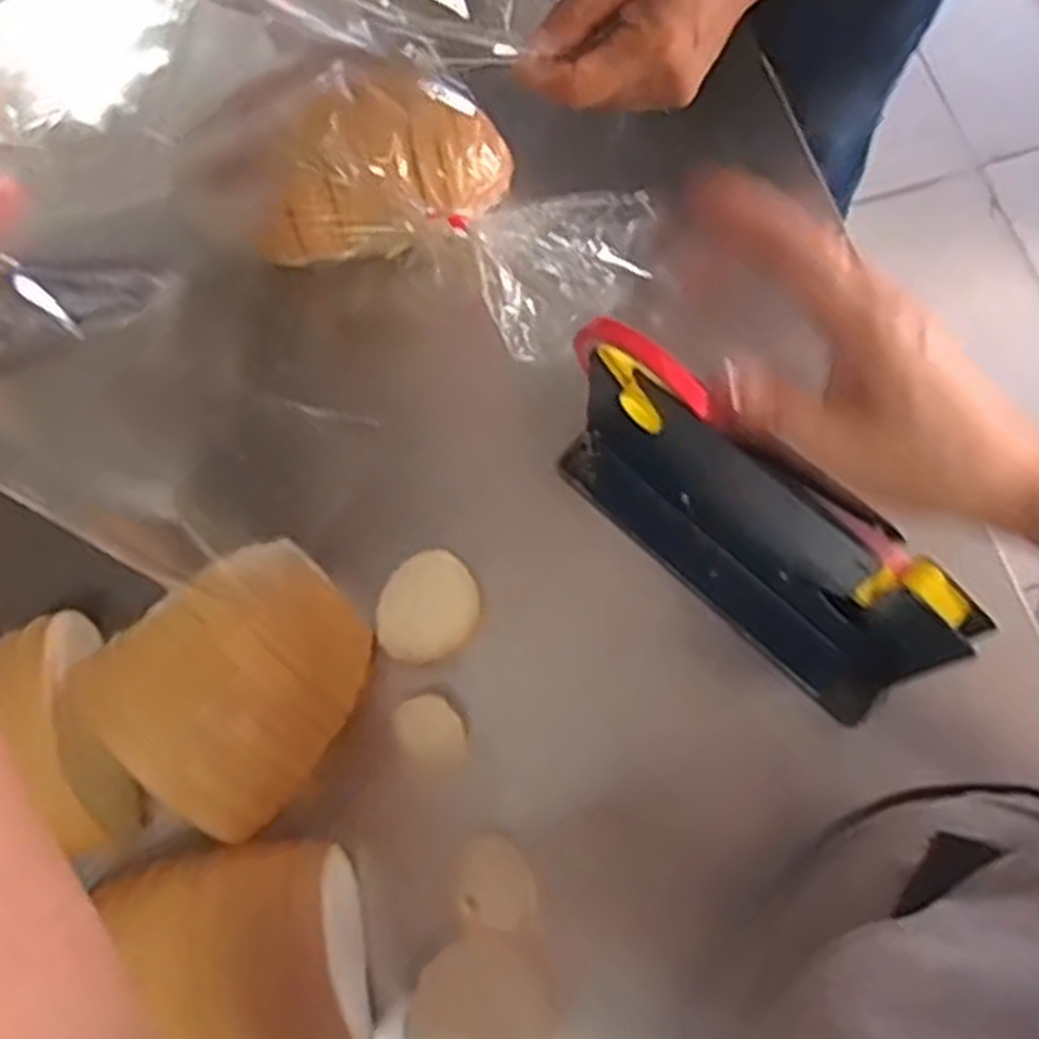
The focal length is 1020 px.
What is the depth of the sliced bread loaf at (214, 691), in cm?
49.4
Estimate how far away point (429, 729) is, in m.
0.516
